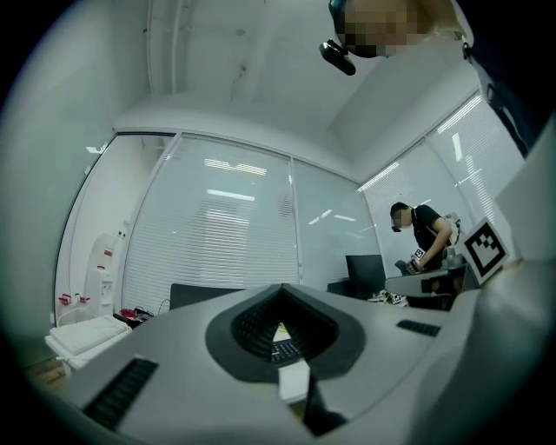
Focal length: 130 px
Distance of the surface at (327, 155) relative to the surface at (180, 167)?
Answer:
approx. 181 cm
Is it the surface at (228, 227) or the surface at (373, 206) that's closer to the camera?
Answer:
the surface at (228, 227)
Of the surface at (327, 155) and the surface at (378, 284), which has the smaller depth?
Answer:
the surface at (378, 284)
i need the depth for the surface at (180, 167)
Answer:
approx. 90 cm
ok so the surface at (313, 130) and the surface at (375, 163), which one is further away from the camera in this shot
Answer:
the surface at (313, 130)
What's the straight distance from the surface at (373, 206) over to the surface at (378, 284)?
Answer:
approx. 110 cm
